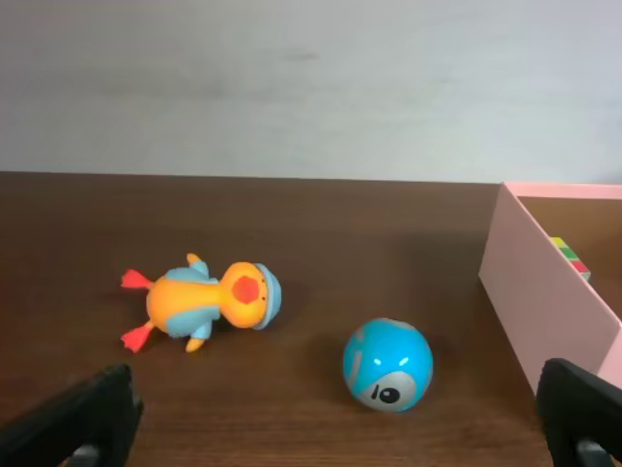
Operator: What forward advance puts the fingertips level with the orange-and-blue toy? Reply in plain English.
Robot: Roughly 188 mm.
Operator: how far left or right do the fingers have to go to be in line with the orange-and-blue toy
Reply in plain English.
Robot: 113 mm to the left or so.
